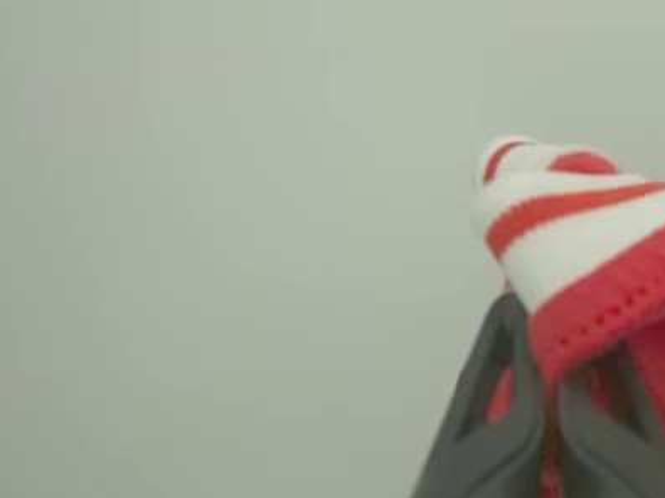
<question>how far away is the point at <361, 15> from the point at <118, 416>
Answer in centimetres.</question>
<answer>It comes to 36.6 centimetres.</answer>
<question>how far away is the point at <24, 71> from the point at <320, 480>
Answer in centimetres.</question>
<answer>It comes to 40.1 centimetres.</answer>
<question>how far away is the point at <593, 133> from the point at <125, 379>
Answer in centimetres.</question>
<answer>It comes to 44.6 centimetres.</answer>
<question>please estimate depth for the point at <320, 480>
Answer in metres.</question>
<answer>About 0.753 metres from the camera.</answer>
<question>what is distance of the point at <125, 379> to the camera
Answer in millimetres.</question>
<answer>693 millimetres from the camera.</answer>
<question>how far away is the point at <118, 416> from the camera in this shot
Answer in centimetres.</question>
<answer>69.8 centimetres or so.</answer>
